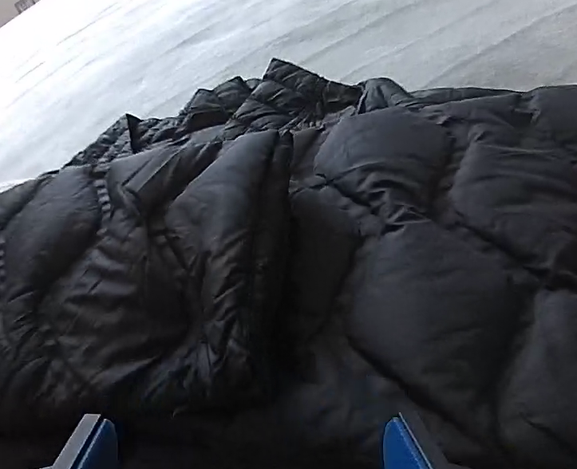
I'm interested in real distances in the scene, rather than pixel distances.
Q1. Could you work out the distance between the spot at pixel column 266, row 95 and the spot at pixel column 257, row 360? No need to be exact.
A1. ~22 centimetres

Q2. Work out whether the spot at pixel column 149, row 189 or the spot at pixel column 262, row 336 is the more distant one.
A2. the spot at pixel column 149, row 189

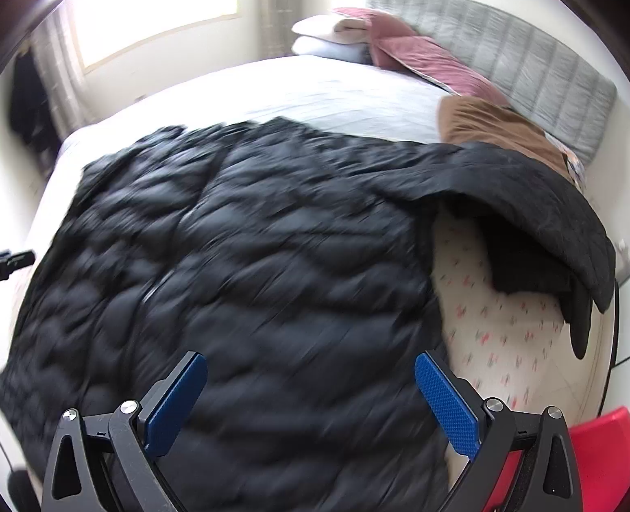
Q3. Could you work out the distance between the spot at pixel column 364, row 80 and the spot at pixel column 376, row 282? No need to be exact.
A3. ~93 centimetres

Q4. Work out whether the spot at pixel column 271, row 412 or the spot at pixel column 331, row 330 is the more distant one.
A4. the spot at pixel column 331, row 330

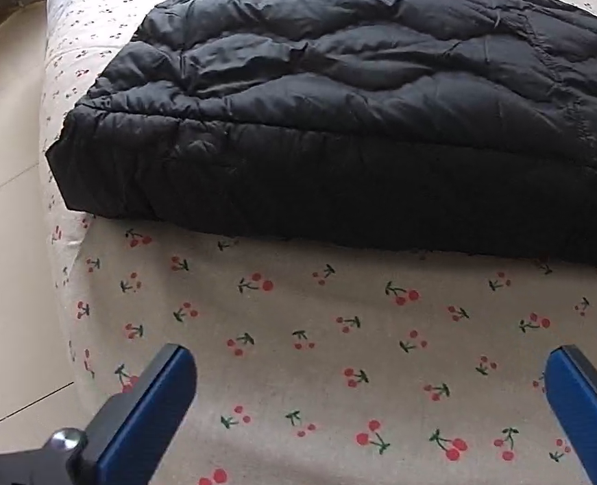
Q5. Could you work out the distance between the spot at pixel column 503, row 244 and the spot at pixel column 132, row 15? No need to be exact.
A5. ~47 centimetres

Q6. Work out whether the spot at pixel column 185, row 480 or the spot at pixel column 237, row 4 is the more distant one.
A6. the spot at pixel column 237, row 4

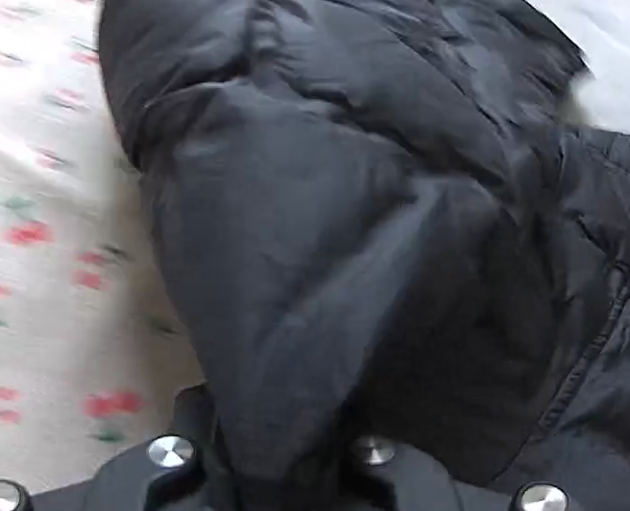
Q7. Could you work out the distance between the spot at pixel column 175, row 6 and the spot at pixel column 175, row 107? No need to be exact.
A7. ~4 centimetres

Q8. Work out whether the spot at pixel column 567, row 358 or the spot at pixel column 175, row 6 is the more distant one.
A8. the spot at pixel column 567, row 358

